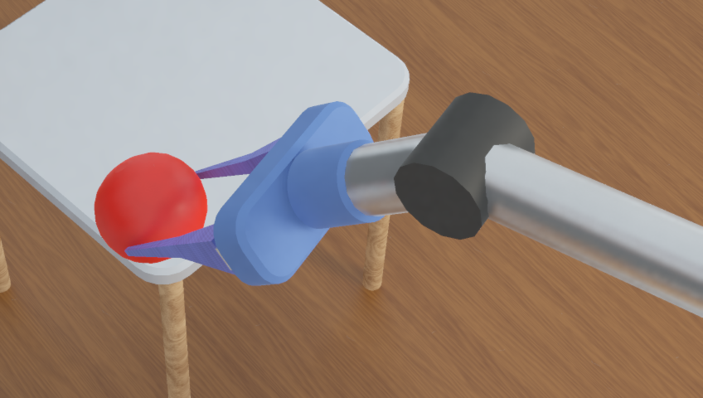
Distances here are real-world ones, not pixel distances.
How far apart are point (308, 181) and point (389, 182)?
0.059m

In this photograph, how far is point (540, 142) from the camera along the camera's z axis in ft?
7.964

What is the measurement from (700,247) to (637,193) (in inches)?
65.80

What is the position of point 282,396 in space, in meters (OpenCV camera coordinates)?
(-0.096, 0.275, 2.133)

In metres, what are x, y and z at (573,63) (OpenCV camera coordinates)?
(0.365, -0.223, 2.530)

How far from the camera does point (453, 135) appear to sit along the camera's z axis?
789 millimetres

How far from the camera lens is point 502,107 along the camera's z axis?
80.1 centimetres

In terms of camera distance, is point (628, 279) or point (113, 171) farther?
point (113, 171)

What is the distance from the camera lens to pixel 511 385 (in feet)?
7.095

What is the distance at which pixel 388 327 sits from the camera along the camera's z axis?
7.246 ft

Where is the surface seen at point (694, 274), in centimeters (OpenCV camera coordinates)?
(16.2, 3.5, 72.6)

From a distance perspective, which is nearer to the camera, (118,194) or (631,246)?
(631,246)

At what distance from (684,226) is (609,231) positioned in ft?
0.117

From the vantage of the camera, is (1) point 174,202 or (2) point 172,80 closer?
(1) point 174,202

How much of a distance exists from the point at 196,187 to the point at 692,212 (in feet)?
4.972

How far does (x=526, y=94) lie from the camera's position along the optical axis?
248.5cm

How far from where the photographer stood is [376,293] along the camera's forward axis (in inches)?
88.27

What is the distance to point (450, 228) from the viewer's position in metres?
0.805

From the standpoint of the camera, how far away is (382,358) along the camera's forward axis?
2.178 m

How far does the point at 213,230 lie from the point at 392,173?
128mm

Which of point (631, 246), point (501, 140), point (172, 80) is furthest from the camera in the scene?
point (172, 80)

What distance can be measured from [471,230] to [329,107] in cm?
15.5

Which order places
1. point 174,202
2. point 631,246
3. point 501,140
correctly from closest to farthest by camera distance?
point 631,246, point 501,140, point 174,202
